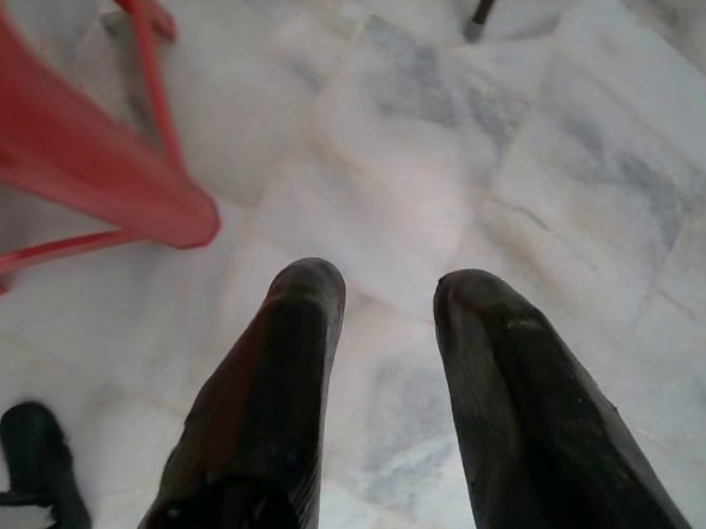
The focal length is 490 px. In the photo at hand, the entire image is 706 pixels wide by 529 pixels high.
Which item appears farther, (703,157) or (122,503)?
(703,157)

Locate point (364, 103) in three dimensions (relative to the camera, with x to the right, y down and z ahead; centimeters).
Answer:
(1.7, -23.0, 68.5)

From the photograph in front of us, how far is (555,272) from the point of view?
0.700 m

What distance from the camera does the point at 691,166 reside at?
73.9 centimetres

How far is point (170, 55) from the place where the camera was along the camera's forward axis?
658 millimetres

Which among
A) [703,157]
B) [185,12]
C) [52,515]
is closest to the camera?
[52,515]

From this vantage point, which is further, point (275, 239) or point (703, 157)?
point (703, 157)

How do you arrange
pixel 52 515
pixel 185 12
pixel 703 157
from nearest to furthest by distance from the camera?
pixel 52 515
pixel 185 12
pixel 703 157

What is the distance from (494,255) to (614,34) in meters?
0.409

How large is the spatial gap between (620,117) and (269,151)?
0.532 m

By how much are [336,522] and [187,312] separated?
1.138 feet

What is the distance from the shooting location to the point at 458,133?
69.6 centimetres

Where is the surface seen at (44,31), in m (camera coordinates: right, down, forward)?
(-0.416, -0.315, 0.638)

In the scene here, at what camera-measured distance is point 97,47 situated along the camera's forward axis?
645 mm

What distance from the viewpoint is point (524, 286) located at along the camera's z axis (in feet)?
2.280

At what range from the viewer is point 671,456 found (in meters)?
0.704

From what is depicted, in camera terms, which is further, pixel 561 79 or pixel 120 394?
pixel 561 79

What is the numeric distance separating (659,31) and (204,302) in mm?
823

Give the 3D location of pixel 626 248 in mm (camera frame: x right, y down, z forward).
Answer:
(404, -24, 714)

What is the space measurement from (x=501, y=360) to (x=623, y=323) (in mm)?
748

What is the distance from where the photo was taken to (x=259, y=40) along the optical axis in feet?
2.211

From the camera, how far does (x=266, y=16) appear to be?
67.7 cm

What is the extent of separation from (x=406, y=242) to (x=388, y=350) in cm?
15.2
